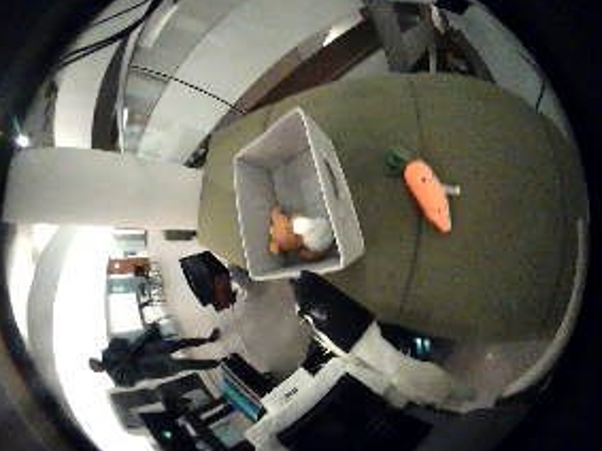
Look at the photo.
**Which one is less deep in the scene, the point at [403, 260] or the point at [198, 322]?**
The point at [403, 260]

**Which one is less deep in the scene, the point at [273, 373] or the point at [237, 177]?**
The point at [237, 177]

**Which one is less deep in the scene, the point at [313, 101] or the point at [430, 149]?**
The point at [430, 149]

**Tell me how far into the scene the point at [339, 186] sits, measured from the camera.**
347mm

